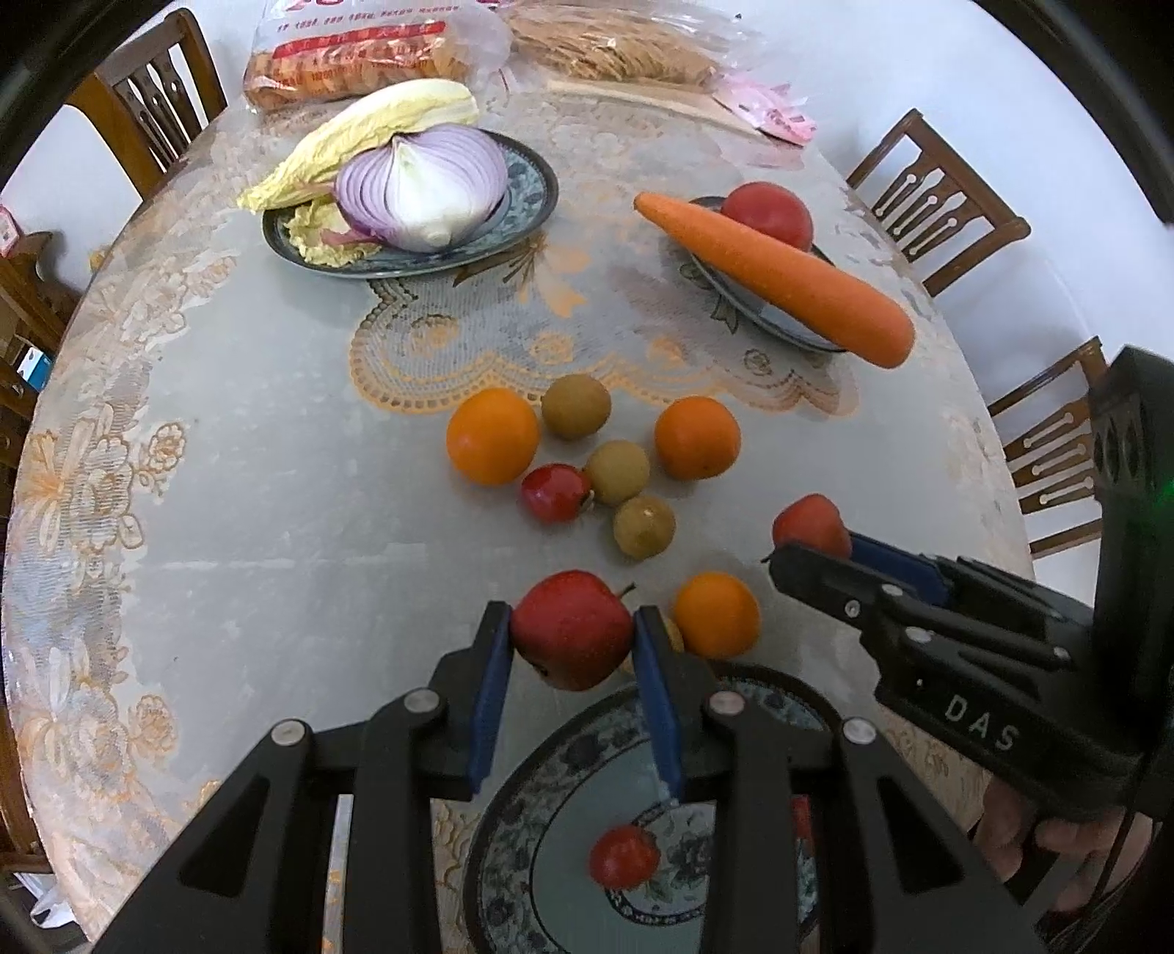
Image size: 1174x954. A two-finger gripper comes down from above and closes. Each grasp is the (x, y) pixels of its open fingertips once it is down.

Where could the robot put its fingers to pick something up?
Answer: [[638, 404], [729, 500]]

